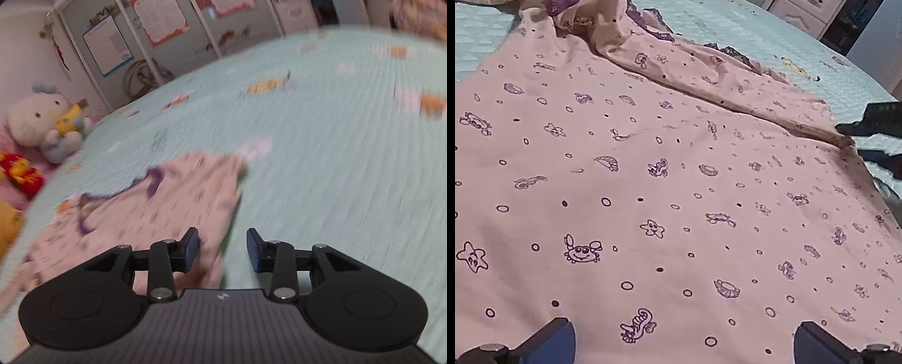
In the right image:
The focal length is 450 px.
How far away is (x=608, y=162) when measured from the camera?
9.17 inches

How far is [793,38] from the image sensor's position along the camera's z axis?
1334mm

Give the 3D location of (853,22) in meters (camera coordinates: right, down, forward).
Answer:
(1.615, -1.510, 3.768)

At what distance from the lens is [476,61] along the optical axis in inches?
10.87

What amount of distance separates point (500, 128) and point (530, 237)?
74 millimetres

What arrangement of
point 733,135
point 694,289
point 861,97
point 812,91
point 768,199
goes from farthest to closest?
1. point 861,97
2. point 812,91
3. point 733,135
4. point 768,199
5. point 694,289

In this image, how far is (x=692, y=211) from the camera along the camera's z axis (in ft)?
0.808

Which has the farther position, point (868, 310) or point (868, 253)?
point (868, 253)

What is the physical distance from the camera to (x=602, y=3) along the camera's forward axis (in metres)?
0.385

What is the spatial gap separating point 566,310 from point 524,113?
128 millimetres

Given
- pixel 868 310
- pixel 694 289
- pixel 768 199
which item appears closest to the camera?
pixel 694 289

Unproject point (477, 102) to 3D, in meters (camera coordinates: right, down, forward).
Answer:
(-0.106, -0.044, 0.219)

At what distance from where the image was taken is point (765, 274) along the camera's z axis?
0.757ft

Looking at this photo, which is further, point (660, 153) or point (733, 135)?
point (733, 135)

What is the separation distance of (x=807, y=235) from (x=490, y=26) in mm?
301

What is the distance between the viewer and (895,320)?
0.858 feet

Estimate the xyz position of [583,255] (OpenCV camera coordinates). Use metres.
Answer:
(-0.039, 0.030, 0.179)

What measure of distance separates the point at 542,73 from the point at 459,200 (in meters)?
0.149

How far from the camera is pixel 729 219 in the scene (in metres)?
0.259

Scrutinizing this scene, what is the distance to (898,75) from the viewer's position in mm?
2735

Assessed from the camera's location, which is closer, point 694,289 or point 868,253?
point 694,289

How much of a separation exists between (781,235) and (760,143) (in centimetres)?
13.7

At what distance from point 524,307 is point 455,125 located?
102 millimetres
